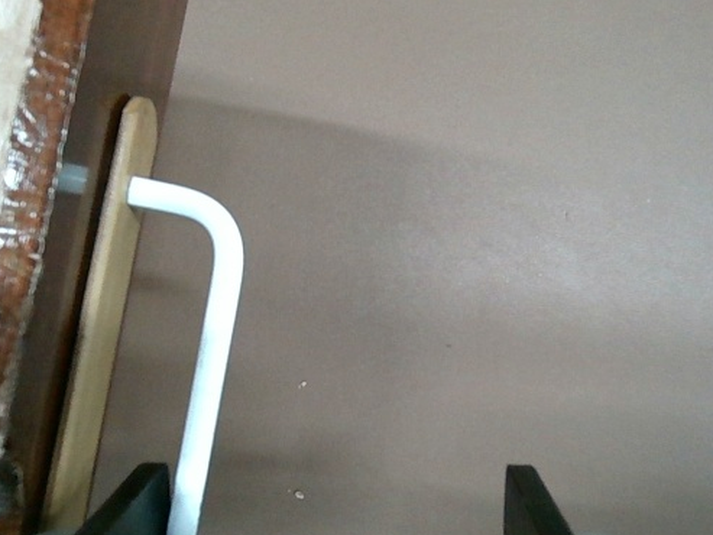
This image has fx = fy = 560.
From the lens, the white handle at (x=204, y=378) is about 12.9 cm away.
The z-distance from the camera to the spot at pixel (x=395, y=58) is 29.7 cm.
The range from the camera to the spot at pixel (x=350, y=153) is 29.1 cm.
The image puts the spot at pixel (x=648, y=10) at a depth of 31.1 cm.
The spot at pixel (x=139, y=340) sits 27.6 cm from the camera.
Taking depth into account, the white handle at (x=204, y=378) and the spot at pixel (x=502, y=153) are 22.0 cm apart.
